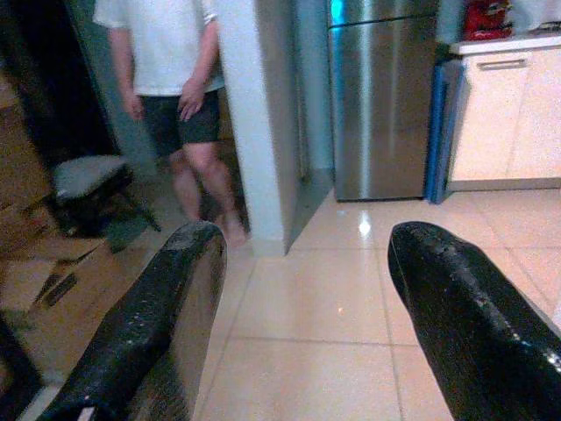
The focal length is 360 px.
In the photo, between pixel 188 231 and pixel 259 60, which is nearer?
pixel 188 231

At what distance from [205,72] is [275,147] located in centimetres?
34.6

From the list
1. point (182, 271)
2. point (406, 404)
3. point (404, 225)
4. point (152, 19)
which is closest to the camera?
point (182, 271)

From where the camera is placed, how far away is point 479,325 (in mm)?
62

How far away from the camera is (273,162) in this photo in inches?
49.67

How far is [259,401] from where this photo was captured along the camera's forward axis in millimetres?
906

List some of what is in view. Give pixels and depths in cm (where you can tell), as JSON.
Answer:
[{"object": "person", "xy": [171, 97]}, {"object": "white pillar", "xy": [259, 113]}, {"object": "cardboard box", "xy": [40, 280], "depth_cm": 96.9}]

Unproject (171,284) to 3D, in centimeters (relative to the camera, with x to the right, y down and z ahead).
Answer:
(-2.1, 1.5, 6.9)

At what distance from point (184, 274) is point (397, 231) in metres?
0.06

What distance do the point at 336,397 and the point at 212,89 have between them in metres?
1.03

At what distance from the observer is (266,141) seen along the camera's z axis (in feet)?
4.02

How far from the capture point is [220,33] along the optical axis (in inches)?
42.96

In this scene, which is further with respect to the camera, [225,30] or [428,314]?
[225,30]

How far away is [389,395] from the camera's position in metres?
0.89

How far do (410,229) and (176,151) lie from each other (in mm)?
1397

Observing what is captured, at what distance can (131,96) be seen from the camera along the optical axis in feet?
4.28

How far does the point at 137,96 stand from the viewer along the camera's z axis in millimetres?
1307

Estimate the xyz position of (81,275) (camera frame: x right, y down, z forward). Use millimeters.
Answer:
(-586, 203, 1051)
